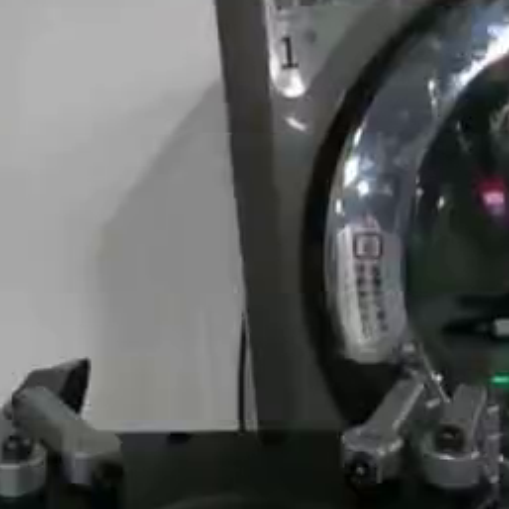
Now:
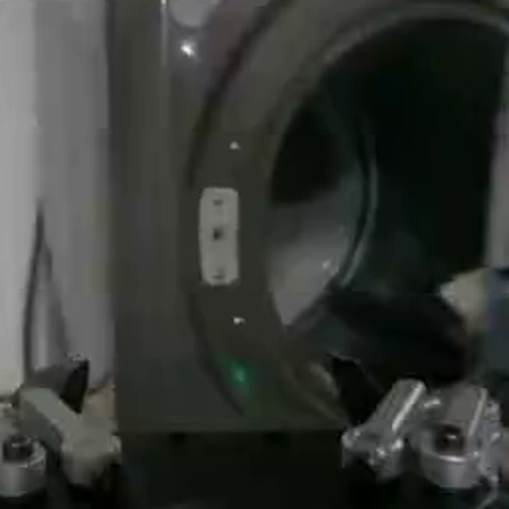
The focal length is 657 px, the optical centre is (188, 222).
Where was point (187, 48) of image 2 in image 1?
[293, 114]
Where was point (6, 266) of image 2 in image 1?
[219, 335]
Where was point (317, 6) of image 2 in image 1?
[414, 60]
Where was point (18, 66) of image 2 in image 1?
[219, 155]
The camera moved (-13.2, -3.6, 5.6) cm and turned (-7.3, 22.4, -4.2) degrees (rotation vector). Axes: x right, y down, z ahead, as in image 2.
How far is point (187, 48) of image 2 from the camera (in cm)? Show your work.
Same point in image 1: (293, 114)
Lens distortion: small
With the camera's turn undone = (293, 114) rotated by (7.3, -22.4, 4.2) degrees = (43, 21)
Disparity in x = 43 − 187 = -144 px
Pixels from centre = 43 − 188 = -145 px
Depth = (focal length × move right − pixels from centre × move ahead) ÷ disparity = (657 × (-13.2) − (-145) × 5.6) ÷ (-144) = (-8672.4 − (-812)) ÷ (-144) = -7860.4 ÷ (-144) = 54.6 cm
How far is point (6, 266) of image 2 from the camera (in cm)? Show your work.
Same point in image 1: (219, 335)
Lens distortion: small
With the camera's turn undone = (219, 335) rotated by (7.3, -22.4, 4.2) degrees = (-52, 246)
Disparity in x = -52 − 6 = -58 px
Pixels from centre = -52 − 188 = -240 px
Depth = (focal length × move right − pixels from centre × move ahead) ÷ disparity = (657 × (-13.2) − (-240) × 5.6) ÷ (-58) = (-8672.4 − (-1344)) ÷ (-58) = -7328.4 ÷ (-58) = 126.4 cm
